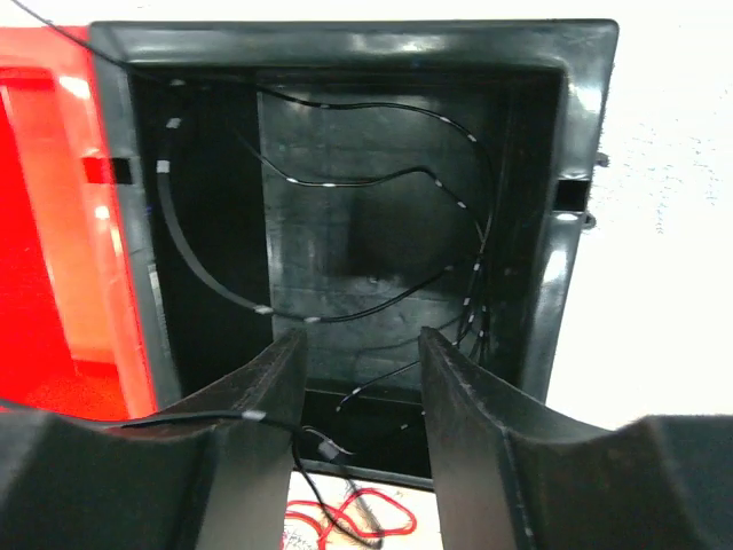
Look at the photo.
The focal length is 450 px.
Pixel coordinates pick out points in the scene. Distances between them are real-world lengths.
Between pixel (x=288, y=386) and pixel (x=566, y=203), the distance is 0.076 m.
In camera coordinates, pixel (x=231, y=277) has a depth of 0.172 m.
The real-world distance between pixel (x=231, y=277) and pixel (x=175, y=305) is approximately 0.036 m.
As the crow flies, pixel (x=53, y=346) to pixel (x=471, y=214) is 0.223 m.
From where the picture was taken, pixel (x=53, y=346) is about 0.235 m away.
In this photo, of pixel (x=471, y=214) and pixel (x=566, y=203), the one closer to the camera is pixel (x=566, y=203).
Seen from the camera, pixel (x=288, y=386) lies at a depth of 0.105 m.
